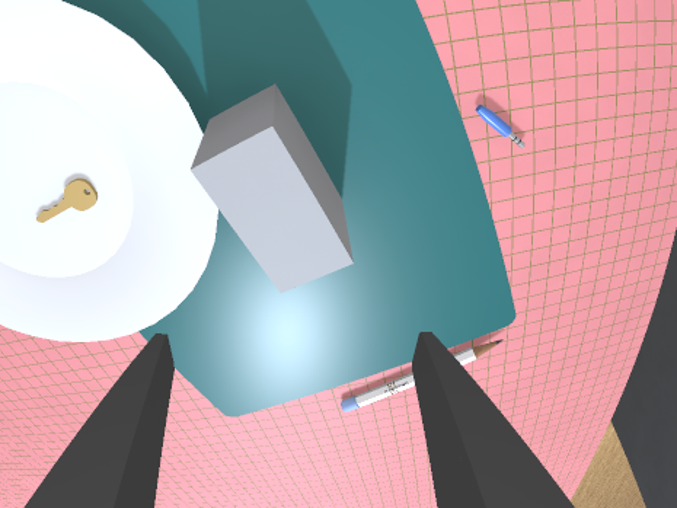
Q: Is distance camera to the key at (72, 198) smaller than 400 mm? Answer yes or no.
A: yes
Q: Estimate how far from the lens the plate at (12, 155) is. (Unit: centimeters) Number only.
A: 22.2
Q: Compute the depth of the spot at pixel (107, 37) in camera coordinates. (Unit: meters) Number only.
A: 0.185
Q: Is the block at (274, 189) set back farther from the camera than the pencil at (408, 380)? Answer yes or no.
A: no
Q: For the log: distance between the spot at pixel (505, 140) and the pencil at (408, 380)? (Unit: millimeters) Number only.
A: 194
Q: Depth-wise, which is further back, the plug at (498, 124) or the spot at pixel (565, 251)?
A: spot at pixel (565, 251)
